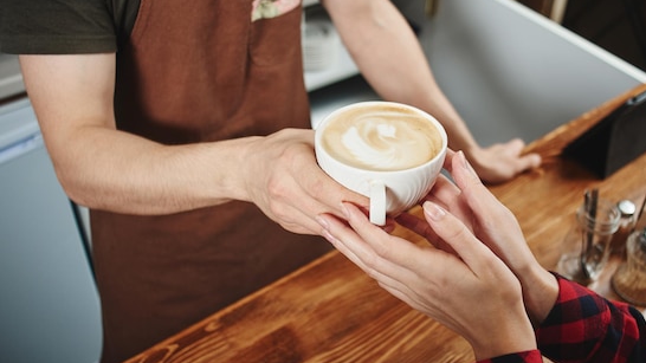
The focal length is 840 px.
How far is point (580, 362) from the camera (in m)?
0.679
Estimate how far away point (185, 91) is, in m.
0.877
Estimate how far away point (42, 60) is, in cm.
74.3
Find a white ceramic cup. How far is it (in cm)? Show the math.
Location: (382, 154)
Opposite edges: (316, 131), (439, 173)
Span in pixels = sqrt((439 - 316)^2 + (173 - 131)^2) = 130 px
Real span ≈ 10.0 cm
Depth = focal length * real span / span in pixels = 840 * 10.0 / 130 = 64.6 cm
